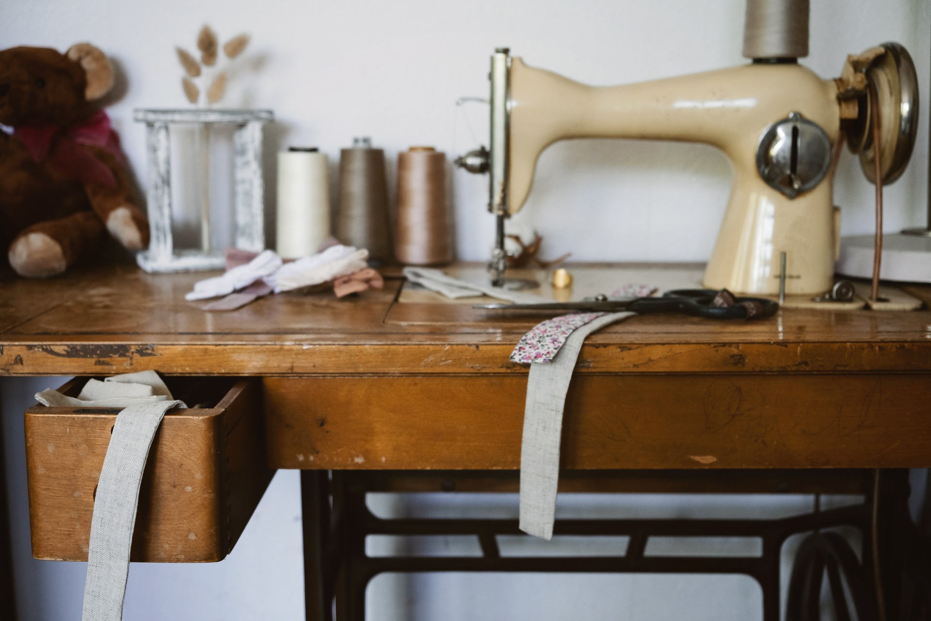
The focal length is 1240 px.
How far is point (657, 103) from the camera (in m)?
1.12
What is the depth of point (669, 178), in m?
1.36
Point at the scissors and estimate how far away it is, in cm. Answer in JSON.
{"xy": [665, 305], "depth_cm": 104.3}
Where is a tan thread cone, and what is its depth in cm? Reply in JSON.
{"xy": [364, 203], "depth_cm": 127.6}
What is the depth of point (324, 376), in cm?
97.0
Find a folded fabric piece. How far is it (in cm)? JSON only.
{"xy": [549, 429], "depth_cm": 95.1}
